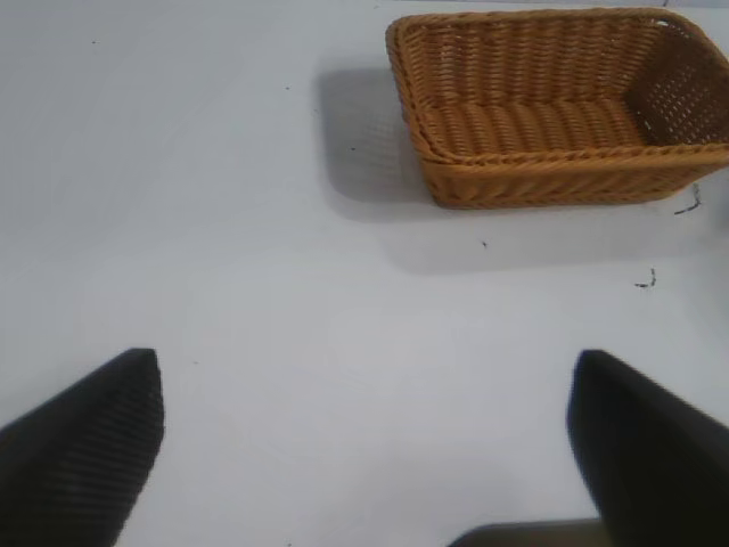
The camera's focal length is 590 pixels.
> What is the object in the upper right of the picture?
It is a brown wicker basket.
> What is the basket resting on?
The basket is resting on a white surface.
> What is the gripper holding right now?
The gripper isn't holding anything.
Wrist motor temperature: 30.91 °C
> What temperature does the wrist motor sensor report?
The wrist motor sensor reports 30.91 °C.
> Depth reading at pixel (246, 94) (inches)? Reply in plain English.
Relative to the camera, pixel (246, 94) sits at a depth of 19.5 inches.
> how far away is pixel (434, 435) from the camera in this shot
I need it in inches. Reply in plain English.
Looking through the camera, pixel (434, 435) is about 13.2 inches away.
> Quick one: the basket near (547, 156) nearer the lens than pixel (311, 187)? Write 1 for yes and 0 for no.
1
> Identify the one closer to the camera: pixel (400, 187) or pixel (537, 454). Reply in plain English.
When pixel (400, 187) and pixel (537, 454) are compared by distance to the camera, the closer is pixel (537, 454).
